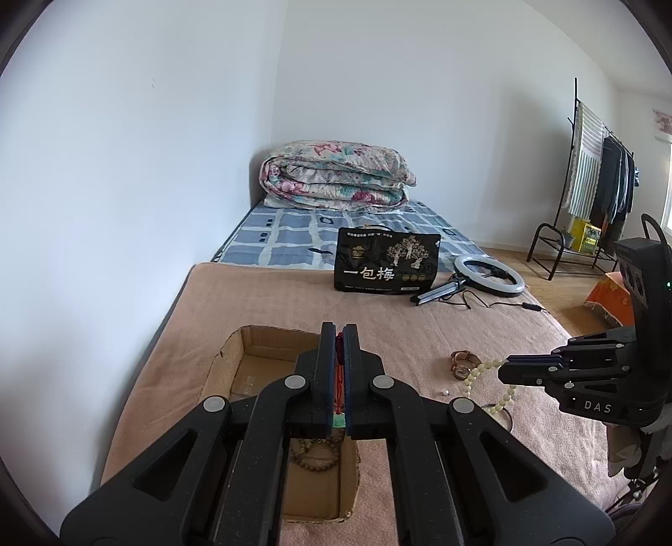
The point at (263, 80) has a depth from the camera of 986 millimeters.
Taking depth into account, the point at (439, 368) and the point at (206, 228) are 654 millimeters apart.
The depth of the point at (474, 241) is 1900 millimeters.
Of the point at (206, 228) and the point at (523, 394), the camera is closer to the point at (523, 394).
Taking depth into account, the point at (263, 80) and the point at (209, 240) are 884 millimeters apart.
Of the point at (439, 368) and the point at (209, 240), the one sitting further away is the point at (209, 240).
